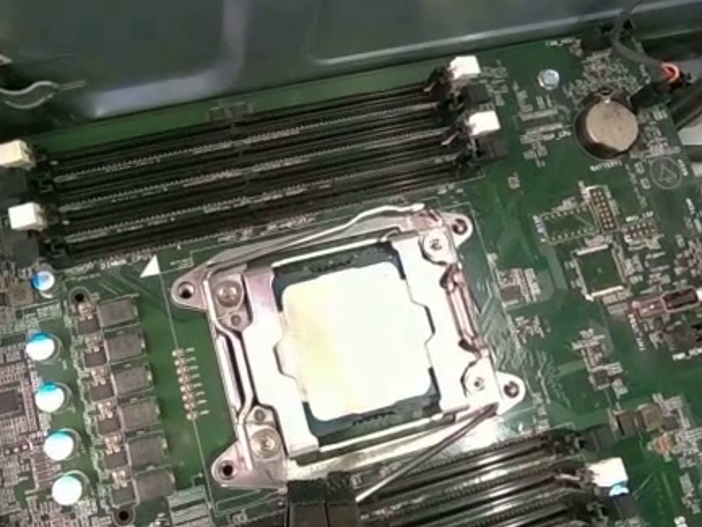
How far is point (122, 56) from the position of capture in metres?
0.183

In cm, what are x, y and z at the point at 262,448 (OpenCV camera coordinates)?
(-2.6, 5.5, 19.0)

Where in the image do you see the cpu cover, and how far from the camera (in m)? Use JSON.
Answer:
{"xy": [254, 376], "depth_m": 0.194}

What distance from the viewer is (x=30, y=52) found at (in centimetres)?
16.7

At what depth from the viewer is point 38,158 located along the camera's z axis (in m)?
0.185

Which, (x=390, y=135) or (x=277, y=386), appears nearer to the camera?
(x=277, y=386)

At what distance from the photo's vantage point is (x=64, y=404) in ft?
0.588

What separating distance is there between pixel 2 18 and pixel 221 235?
0.088 meters

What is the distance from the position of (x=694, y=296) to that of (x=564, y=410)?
0.185 feet

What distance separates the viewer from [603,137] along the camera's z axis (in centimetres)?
23.8

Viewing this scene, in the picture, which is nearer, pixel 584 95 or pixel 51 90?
pixel 51 90

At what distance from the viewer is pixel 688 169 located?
0.250 metres

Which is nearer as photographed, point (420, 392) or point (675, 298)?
point (420, 392)

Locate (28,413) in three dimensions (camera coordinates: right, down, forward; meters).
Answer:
(-0.095, 0.044, 0.181)

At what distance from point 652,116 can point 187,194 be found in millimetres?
175

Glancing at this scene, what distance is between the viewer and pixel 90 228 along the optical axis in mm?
195

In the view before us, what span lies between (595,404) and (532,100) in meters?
0.109

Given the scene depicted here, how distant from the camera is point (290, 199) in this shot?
21.1cm
